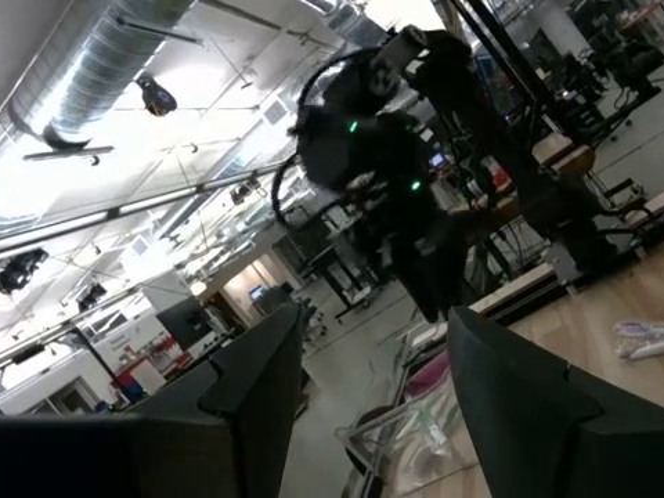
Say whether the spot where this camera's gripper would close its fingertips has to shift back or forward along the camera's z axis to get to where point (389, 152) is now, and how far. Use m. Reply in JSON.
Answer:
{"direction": "forward", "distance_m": 0.300}

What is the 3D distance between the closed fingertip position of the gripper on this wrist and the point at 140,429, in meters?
0.077

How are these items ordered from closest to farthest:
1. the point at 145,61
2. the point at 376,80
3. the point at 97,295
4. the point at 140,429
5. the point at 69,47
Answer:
the point at 140,429
the point at 376,80
the point at 69,47
the point at 145,61
the point at 97,295

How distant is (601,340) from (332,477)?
2.579 m

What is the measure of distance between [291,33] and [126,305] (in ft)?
11.960

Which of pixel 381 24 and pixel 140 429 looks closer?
pixel 140 429

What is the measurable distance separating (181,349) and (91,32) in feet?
9.560

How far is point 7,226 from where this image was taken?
353.5cm

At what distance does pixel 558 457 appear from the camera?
0.062 meters

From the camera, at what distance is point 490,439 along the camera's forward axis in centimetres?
8.3

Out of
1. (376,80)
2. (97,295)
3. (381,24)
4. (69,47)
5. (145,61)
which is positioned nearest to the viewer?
(376,80)

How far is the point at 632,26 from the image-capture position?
428.5cm

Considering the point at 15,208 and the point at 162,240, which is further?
the point at 162,240

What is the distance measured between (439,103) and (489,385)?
0.633 meters

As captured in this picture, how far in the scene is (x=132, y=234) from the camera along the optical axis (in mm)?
5580

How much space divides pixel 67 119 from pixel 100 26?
2.458 feet

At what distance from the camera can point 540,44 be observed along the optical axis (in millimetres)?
4631

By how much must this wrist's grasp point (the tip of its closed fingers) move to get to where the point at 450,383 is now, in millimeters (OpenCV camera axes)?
(167, 185, 566)

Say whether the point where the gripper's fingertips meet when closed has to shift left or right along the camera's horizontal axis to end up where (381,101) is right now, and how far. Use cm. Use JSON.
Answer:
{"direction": "right", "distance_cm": 3.4}

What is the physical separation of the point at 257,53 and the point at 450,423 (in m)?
4.925

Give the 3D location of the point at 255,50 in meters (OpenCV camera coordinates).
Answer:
(-0.809, -2.098, 4.757)

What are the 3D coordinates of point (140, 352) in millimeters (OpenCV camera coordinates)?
(-1899, 1023, 4468)

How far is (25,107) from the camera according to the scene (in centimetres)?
295.8

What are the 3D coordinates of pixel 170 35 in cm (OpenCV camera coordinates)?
(-107.2, -142.4, 300.5)

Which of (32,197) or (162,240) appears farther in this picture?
(162,240)

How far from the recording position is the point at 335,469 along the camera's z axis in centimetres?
280.6

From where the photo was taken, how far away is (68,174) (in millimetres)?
3529
